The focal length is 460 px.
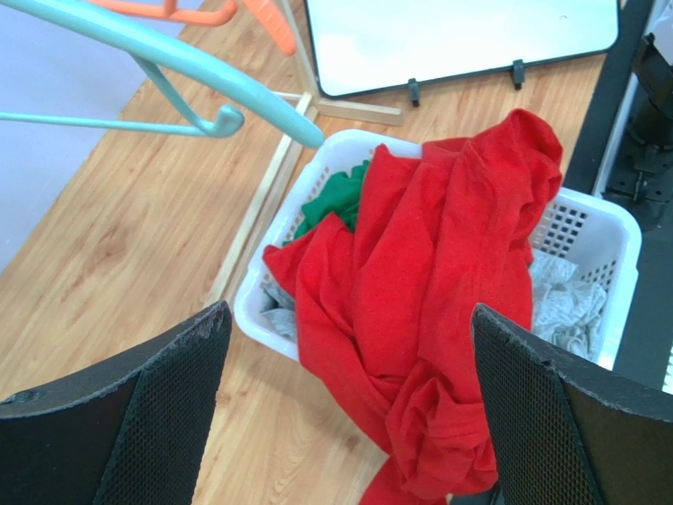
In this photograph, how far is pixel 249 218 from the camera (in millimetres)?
586

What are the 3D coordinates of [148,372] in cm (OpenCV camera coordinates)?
(-3.8, 2.4, 9.3)

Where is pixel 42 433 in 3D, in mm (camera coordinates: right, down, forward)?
(-39, 24, 61)

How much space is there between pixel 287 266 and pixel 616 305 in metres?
0.310

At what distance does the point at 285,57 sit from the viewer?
75.6cm

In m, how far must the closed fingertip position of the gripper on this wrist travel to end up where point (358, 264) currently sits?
0.283

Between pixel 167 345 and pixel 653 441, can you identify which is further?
pixel 167 345

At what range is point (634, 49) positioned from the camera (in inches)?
24.53

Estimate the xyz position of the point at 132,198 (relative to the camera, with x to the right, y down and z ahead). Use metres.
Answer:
(-0.310, -0.082, 0.701)

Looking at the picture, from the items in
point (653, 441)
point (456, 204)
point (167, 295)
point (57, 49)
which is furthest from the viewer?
point (57, 49)

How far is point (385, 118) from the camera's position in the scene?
25.43 inches

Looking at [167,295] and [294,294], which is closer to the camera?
[294,294]

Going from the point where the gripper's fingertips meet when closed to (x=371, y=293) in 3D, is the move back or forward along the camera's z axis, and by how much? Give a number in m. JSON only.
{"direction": "forward", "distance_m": 0.250}

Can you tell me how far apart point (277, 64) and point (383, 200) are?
420 mm

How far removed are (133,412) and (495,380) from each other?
0.089 meters

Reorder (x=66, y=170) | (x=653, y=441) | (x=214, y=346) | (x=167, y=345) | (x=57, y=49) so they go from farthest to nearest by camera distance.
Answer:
(x=66, y=170) → (x=57, y=49) → (x=214, y=346) → (x=167, y=345) → (x=653, y=441)

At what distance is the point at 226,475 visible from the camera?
0.505 m

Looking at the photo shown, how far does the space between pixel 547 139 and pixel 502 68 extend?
0.225 meters

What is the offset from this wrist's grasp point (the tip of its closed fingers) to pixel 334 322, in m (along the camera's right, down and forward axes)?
(-0.006, 0.045, 0.280)

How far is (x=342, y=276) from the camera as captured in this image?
1.469 ft

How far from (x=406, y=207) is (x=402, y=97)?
11.98 inches

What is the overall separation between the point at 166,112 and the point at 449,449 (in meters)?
0.675

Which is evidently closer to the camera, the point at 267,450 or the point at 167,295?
the point at 267,450

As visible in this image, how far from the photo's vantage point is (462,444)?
343 mm

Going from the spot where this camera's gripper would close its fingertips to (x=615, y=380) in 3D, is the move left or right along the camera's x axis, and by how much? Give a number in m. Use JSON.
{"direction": "right", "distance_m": 0.050}

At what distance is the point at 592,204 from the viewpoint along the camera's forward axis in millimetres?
438

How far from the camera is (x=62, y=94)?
0.691 metres
